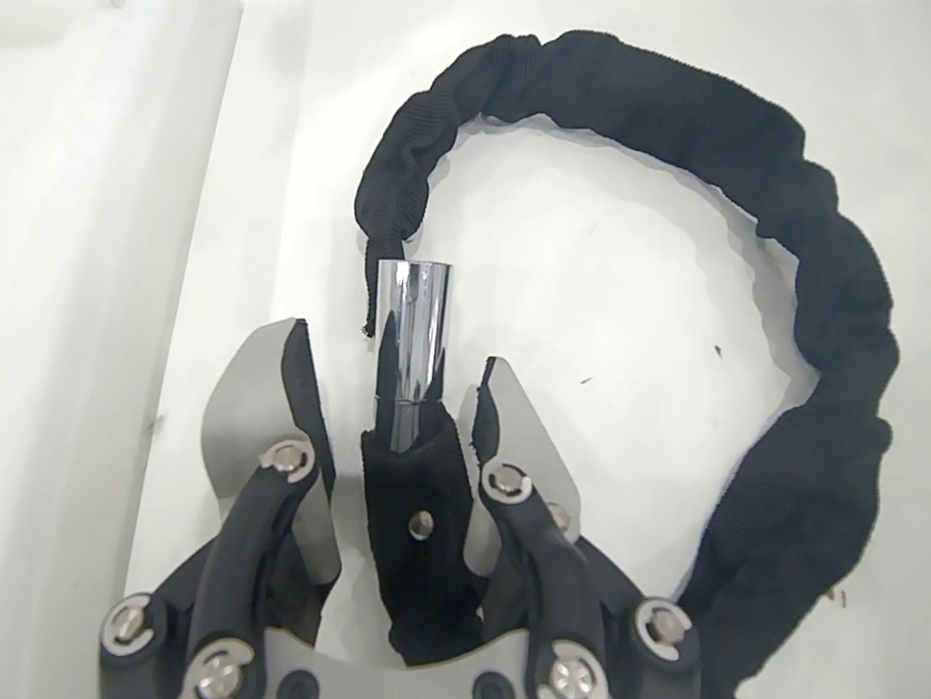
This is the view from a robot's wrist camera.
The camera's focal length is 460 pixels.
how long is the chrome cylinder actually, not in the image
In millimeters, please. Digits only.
47
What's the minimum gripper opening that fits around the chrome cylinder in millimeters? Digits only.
17
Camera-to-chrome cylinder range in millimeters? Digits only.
114
